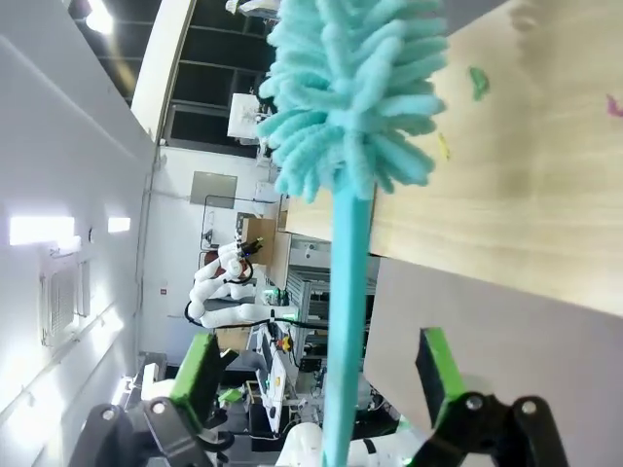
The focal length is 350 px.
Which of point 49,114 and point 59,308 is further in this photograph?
point 59,308

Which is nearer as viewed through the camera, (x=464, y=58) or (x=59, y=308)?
(x=464, y=58)

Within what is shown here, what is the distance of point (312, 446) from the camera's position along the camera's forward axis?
81.6cm

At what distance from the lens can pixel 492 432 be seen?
7.8 centimetres

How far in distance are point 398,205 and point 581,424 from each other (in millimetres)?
437

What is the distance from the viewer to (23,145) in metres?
1.589

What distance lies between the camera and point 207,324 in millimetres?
2164

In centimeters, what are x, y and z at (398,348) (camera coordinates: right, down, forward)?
(23.1, 28.9, 88.0)

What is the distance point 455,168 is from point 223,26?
6.349m

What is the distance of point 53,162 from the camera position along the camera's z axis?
205.1 centimetres

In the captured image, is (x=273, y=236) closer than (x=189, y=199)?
Yes

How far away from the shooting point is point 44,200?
2020 millimetres

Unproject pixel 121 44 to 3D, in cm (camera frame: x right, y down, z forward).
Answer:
(-311.8, -320.3, 454.9)

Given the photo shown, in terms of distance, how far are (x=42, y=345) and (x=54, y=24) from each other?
224.5 cm

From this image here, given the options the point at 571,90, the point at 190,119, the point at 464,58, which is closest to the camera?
the point at 571,90

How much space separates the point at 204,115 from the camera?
5.470m

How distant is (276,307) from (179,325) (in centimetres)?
417.3

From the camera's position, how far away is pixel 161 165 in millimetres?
5533

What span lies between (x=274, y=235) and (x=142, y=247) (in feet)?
13.402

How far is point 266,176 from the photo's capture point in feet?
19.769

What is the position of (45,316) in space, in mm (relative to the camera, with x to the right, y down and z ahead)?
(-2011, 585, 2076)

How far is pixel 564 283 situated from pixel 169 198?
6073mm

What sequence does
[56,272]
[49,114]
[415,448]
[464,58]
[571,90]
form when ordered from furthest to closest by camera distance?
[56,272] → [49,114] → [415,448] → [464,58] → [571,90]
